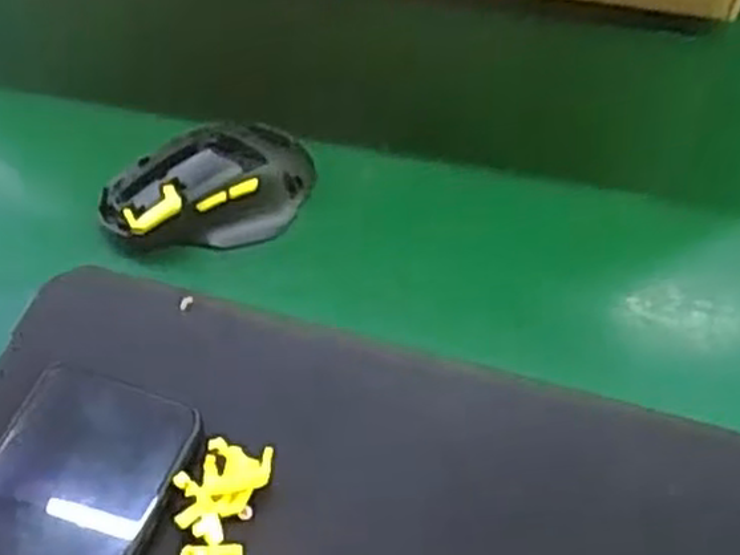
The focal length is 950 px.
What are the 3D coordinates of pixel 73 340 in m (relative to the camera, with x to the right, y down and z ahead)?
(-0.138, 0.029, 0.426)

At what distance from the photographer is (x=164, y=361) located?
42.0 cm

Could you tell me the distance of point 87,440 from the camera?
15.33 inches

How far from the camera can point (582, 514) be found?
0.394m

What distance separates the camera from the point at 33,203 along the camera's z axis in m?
0.721

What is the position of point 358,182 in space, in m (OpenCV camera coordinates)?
(-0.010, -0.051, 0.543)

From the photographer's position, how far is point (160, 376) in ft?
1.360

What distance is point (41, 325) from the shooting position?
0.435m

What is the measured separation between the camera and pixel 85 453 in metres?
0.385

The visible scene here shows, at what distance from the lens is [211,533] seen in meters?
0.368

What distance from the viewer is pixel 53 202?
730mm

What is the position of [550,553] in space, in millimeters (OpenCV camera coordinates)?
(70, 110, 384)

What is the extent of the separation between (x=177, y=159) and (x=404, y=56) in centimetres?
33.8

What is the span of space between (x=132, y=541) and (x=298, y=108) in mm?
539
